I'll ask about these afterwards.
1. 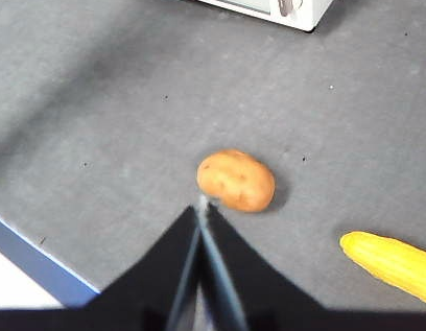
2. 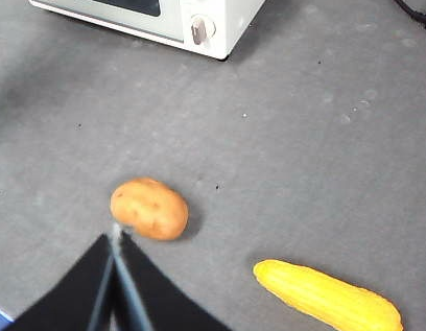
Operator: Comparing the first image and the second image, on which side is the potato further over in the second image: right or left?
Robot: left
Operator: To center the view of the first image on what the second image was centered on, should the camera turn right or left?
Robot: right
